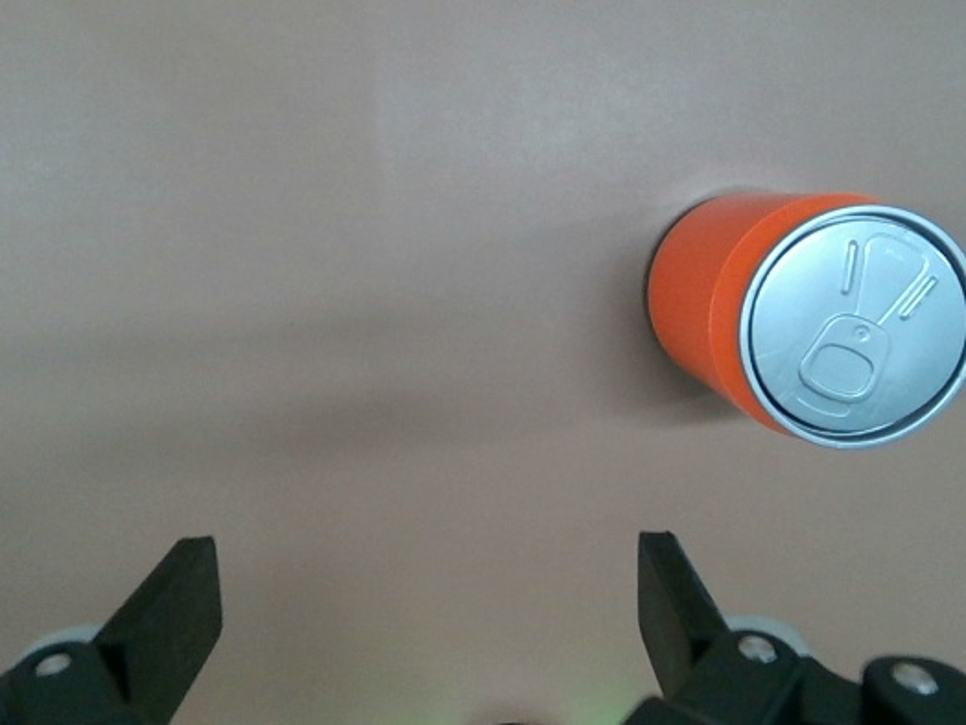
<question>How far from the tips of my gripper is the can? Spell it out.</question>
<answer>thirty-nine centimetres</answer>
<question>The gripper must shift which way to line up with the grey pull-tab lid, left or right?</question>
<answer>right</answer>
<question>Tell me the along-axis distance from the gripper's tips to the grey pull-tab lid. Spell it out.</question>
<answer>thirty centimetres</answer>
